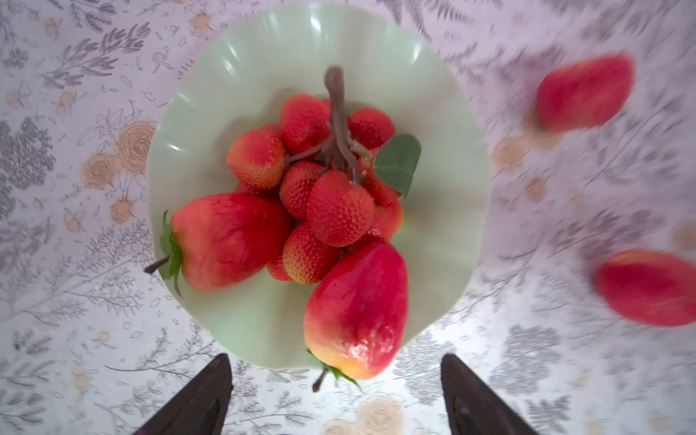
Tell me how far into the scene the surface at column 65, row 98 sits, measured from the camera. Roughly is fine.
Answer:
9 in
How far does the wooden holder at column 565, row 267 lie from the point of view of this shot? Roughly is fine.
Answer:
wooden holder not found
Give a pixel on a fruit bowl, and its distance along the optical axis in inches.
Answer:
column 264, row 75, 7 in
